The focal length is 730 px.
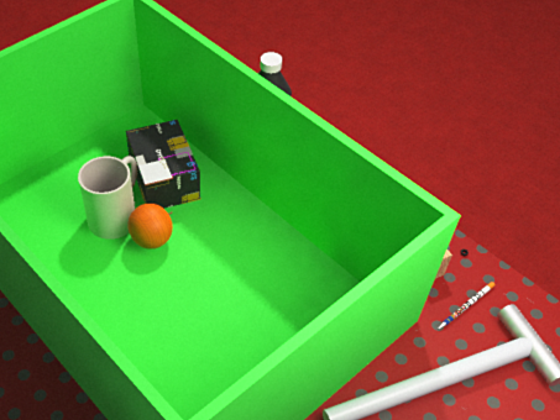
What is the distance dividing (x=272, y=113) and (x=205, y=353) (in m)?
0.331

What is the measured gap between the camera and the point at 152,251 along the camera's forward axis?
41.25 inches

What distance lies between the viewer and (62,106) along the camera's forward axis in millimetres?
1114

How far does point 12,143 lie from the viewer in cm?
108.2

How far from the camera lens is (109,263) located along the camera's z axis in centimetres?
102.8

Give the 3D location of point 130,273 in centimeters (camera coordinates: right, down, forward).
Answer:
(-21.2, 9.0, 101.9)

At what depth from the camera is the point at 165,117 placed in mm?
1219

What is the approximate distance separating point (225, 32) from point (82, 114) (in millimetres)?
1819

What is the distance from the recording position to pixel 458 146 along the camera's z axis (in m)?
2.547

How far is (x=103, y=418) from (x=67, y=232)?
11.94 inches

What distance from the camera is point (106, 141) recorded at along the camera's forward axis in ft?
3.898

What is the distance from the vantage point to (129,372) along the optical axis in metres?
0.683

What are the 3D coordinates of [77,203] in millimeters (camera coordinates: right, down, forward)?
(-311, -11, 1097)
